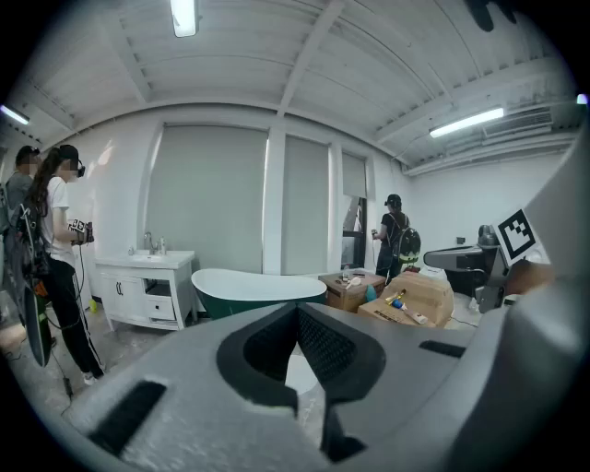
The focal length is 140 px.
depth of the surface at (x=243, y=130)
Give it in meters.
1.64 meters.
depth of the surface at (x=265, y=192)
Give it in meters.
1.70 meters.
depth of the surface at (x=320, y=264)
Give it in meters.
2.12 meters.
depth of the surface at (x=211, y=149)
Give it in meters.
1.51 meters.
depth of the surface at (x=313, y=267)
Give it in meters.
2.09 meters.
depth of the surface at (x=385, y=311)
Give it in meters.
0.96 meters.
